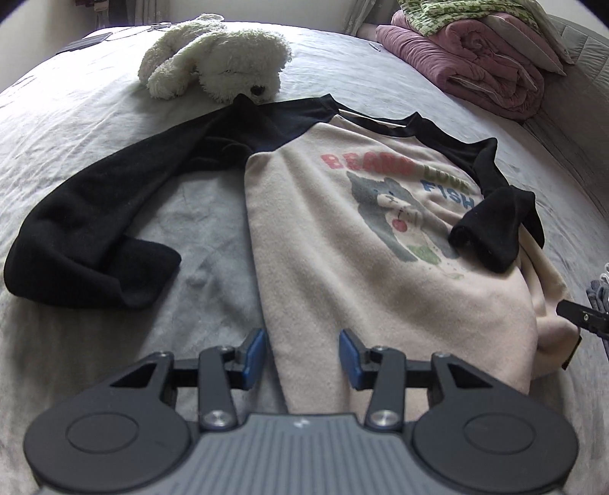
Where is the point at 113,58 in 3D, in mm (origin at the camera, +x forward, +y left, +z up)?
(483, 509, 572)

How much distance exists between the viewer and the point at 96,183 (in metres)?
0.18

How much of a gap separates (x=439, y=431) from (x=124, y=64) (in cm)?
77.2

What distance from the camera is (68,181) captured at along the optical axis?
16.7 cm

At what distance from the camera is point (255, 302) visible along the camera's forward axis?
175 mm

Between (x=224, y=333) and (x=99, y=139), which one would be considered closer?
(x=224, y=333)

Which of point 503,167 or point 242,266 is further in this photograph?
point 503,167

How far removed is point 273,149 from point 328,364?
0.20 meters

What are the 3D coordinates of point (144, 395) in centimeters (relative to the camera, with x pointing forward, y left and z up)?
(6.2, 4.2, -3.4)

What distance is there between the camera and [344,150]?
0.943ft

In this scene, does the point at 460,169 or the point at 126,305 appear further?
the point at 460,169

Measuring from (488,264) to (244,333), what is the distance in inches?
7.98

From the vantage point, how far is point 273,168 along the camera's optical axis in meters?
0.24

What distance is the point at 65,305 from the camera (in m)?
0.13

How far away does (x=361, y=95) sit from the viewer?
44.0 cm

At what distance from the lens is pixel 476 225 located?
8.62 inches

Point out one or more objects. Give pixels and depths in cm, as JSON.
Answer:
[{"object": "white plush dog", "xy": [221, 57], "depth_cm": 27.8}, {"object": "cream sweatshirt", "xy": [343, 244], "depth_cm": 20.8}]

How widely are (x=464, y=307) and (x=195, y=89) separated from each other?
43.5 cm
